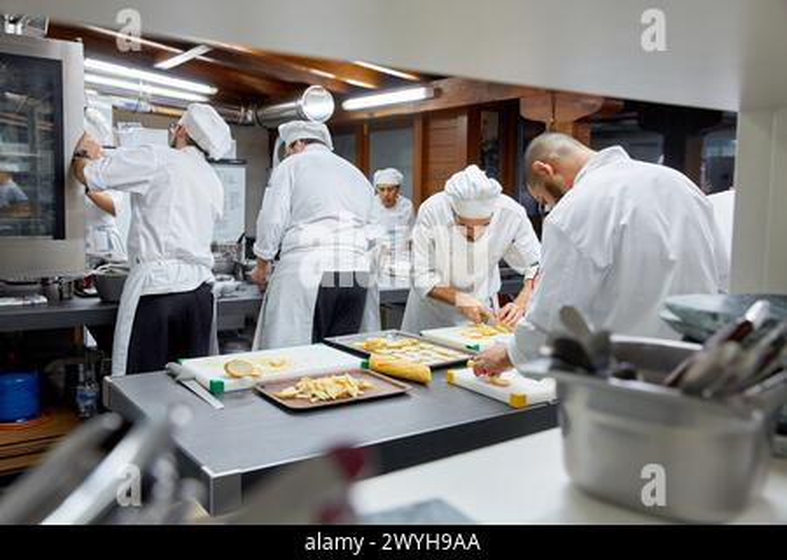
The actual length of the baking tray near (x=369, y=394) is close to 0.47 metres.
Measured from the camera, the white chef hat near (x=207, y=130) is 4.32 metres away.
Taking depth into account, the white chef hat near (x=207, y=130) and the chef wearing tall white hat near (x=165, y=240) are 0.52 metres apart.
The chef wearing tall white hat near (x=165, y=240) is at a depth of 4.21 metres.
The range from the camera to the baking tray near (x=369, y=394) is 2.92 metres.
